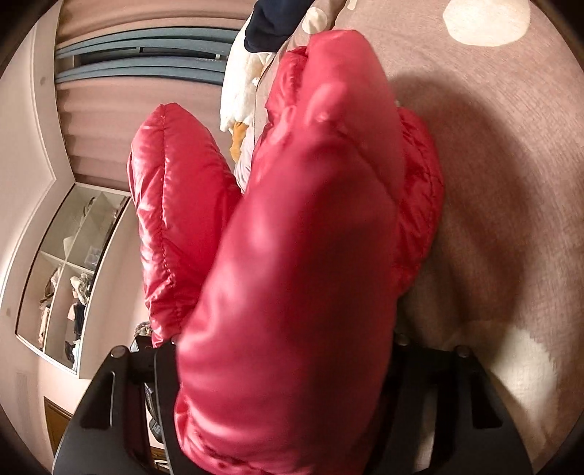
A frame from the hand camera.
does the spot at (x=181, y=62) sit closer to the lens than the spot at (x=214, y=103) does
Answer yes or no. Yes.
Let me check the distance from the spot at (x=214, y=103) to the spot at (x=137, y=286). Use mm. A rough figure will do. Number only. 1470
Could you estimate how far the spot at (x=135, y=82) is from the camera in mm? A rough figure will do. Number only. 887
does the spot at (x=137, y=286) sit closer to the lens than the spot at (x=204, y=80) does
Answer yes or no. No.
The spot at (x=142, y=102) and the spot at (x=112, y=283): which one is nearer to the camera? spot at (x=142, y=102)
